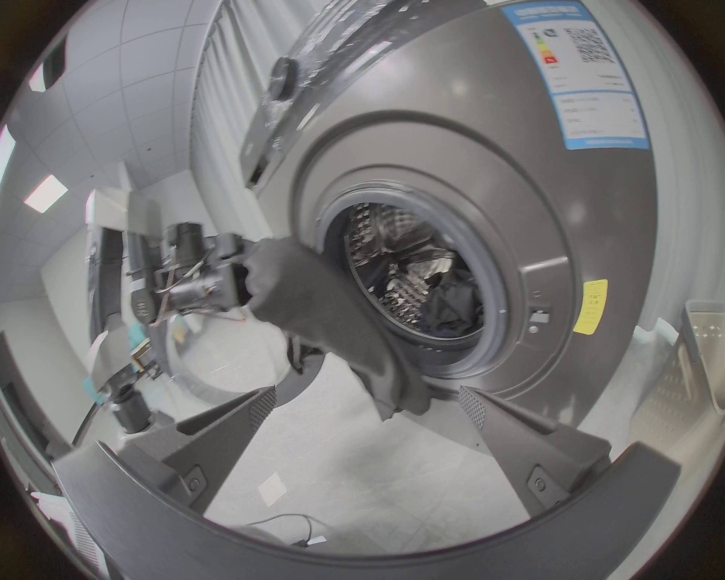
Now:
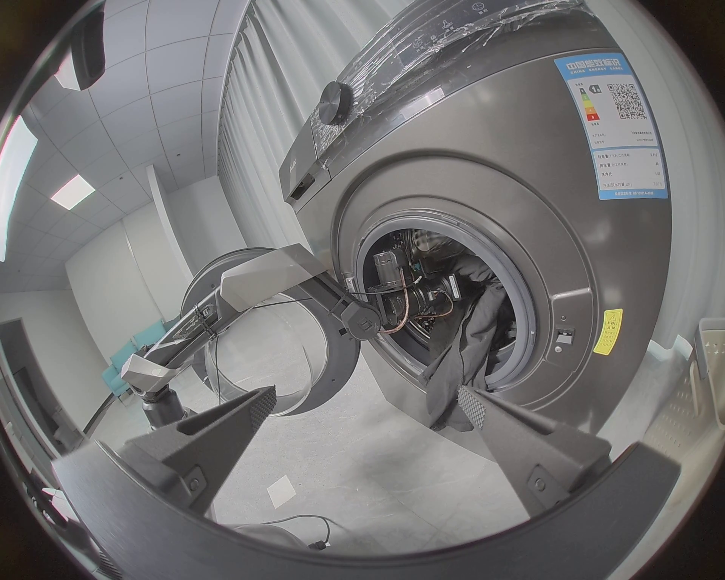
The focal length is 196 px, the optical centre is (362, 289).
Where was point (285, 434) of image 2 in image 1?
[264, 431]
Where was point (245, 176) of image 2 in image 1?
[216, 168]
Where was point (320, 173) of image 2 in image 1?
[272, 152]
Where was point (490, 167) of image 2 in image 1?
[442, 124]
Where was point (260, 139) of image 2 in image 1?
[230, 128]
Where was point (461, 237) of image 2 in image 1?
[417, 207]
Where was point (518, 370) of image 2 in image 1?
[491, 354]
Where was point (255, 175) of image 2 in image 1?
[226, 166]
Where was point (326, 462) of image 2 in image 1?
[306, 458]
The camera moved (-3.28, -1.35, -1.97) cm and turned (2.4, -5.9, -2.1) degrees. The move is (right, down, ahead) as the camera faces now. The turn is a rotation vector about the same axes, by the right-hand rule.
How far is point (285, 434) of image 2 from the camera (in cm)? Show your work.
Same point in image 1: (264, 431)
Lens distortion: too large to triangulate
Depth ≈ 68.9 cm
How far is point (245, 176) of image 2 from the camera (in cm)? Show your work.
Same point in image 1: (216, 168)
Lens distortion: too large to triangulate
Depth ≈ 197.6 cm
